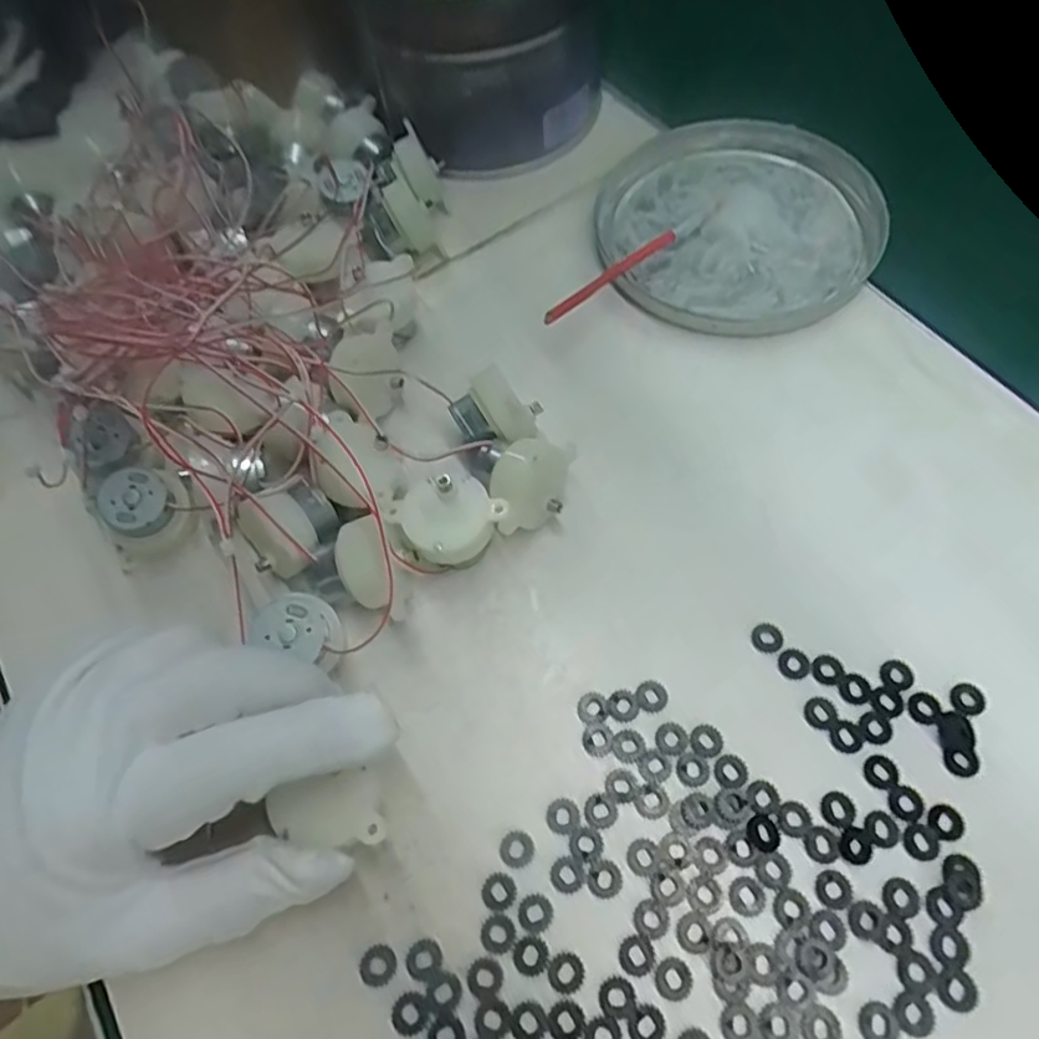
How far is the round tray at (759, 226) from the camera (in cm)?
33.9
